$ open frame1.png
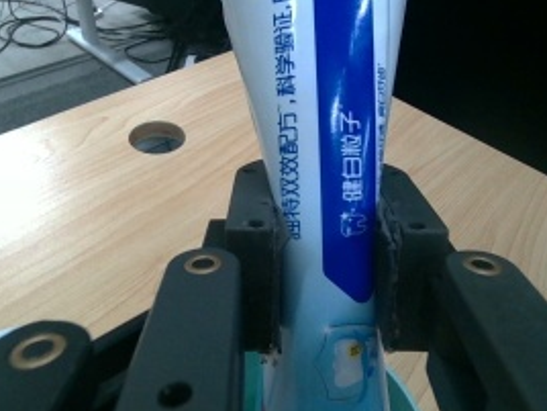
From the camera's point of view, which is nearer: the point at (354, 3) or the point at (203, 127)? The point at (354, 3)
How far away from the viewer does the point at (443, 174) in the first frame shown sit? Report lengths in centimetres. 41.0 centimetres
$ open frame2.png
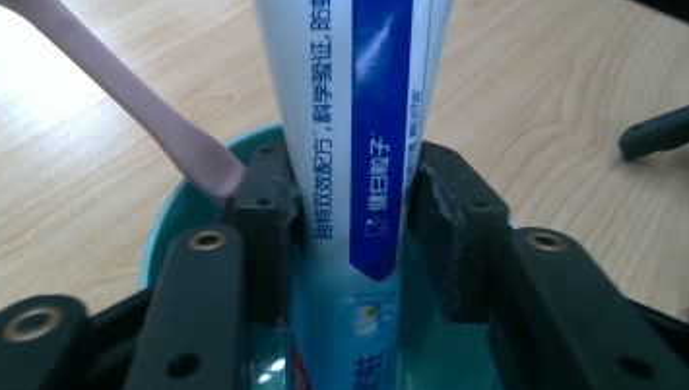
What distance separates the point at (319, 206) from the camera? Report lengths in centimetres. 8.5 centimetres
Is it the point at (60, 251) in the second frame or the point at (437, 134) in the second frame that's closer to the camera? The point at (60, 251) in the second frame
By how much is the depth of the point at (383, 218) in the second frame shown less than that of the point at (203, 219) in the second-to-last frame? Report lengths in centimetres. 24.9 centimetres
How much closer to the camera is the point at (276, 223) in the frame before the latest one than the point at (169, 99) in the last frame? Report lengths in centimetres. 16.3 centimetres
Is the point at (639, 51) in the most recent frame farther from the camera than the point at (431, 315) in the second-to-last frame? Yes
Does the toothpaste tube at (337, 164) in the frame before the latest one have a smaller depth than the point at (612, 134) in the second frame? Yes
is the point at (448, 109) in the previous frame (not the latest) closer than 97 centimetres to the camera Yes
